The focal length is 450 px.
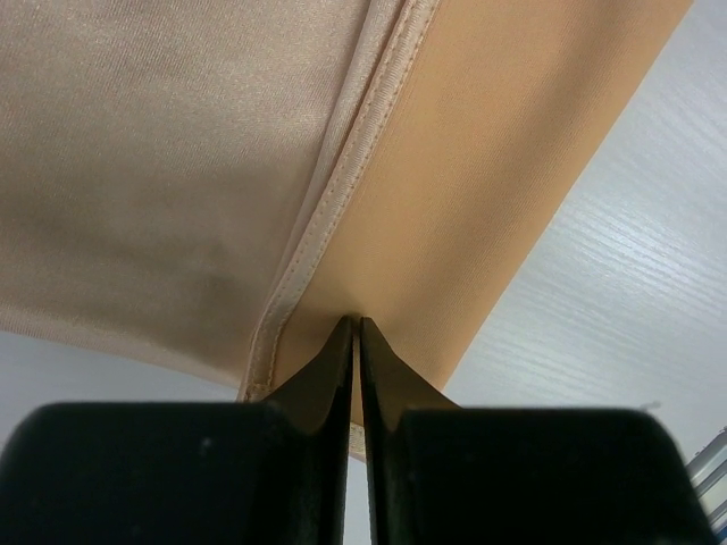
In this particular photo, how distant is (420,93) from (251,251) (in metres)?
0.066

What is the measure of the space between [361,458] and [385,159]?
0.384ft

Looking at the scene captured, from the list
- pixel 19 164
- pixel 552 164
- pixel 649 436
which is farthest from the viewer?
pixel 552 164

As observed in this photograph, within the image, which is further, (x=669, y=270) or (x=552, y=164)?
(x=669, y=270)

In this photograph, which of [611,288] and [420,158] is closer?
[420,158]

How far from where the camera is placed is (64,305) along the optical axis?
130 millimetres

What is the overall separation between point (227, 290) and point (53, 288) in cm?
4.8

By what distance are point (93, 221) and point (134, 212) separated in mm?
11

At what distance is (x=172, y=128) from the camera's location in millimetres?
117

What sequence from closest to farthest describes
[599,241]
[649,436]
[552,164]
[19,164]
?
[649,436], [19,164], [552,164], [599,241]

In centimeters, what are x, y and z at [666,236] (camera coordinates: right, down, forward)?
(11.1, -1.4, 16.2)

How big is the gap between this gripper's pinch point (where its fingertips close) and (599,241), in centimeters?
9.3

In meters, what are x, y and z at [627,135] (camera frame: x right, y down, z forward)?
(0.084, -0.045, 0.141)

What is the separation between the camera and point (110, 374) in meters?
0.148

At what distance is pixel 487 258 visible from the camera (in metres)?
0.148

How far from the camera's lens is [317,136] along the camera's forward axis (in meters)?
0.123

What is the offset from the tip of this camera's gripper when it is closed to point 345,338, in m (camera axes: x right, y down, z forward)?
(-0.002, -0.001, -0.027)

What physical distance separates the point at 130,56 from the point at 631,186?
0.156 meters

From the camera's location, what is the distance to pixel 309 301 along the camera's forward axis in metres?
0.140

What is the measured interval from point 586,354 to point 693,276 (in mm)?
51

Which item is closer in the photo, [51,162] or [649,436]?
[649,436]

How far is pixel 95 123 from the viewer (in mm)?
113

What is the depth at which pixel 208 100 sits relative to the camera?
115 mm

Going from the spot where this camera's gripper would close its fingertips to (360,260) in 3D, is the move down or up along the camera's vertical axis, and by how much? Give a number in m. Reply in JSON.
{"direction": "up", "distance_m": 0.023}

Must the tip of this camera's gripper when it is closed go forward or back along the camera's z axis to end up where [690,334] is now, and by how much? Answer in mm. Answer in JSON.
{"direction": "forward", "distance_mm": 39}

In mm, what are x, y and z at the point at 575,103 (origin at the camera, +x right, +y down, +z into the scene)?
(62, -51, 131)

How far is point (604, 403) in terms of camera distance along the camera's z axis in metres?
0.198
